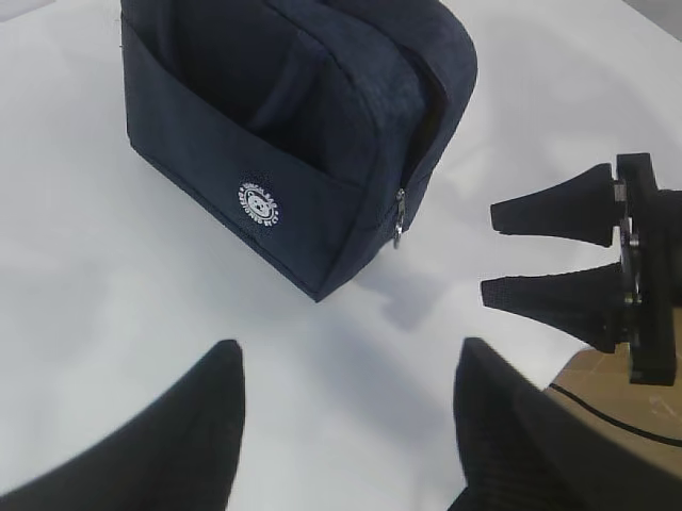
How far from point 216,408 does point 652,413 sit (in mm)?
417

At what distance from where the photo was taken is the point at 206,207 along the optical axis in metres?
0.426

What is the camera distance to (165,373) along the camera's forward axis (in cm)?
37.0

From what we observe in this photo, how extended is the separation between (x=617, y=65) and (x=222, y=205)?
474 millimetres

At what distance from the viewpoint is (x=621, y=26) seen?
62.4 centimetres

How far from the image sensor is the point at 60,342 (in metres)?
0.370

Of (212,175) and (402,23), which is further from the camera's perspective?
(212,175)

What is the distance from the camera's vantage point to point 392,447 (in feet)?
1.206

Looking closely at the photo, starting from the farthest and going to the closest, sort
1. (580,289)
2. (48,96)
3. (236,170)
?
(48,96) > (236,170) > (580,289)

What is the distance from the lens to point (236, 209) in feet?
1.263

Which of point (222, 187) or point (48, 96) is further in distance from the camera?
point (48, 96)

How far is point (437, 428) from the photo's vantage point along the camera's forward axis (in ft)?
1.241

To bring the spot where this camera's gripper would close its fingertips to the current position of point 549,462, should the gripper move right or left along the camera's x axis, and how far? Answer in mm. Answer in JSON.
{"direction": "right", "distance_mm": 26}

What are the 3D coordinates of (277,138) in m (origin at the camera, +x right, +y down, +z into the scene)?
(-0.038, -0.059, 0.311)

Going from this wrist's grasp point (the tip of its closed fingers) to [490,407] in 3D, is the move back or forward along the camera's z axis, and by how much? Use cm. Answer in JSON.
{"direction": "back", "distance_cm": 2.5}

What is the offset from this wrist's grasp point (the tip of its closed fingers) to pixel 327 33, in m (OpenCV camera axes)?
(-0.009, -0.134, 0.142)

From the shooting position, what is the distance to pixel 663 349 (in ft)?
0.765

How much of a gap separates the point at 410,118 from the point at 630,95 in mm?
404

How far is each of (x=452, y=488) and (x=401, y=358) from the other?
9.3 centimetres

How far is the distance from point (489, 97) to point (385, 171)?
0.992ft

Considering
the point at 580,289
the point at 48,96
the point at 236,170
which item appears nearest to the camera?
the point at 580,289

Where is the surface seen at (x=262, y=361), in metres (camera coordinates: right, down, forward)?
(-0.057, 0.090, 0.382)

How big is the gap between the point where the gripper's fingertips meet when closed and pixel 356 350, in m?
0.281

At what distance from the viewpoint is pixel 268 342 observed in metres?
0.390

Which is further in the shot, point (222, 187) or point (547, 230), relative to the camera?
point (222, 187)

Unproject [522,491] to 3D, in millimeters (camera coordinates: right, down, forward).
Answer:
(28, 39, 81)

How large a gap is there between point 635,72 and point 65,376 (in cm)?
62.9
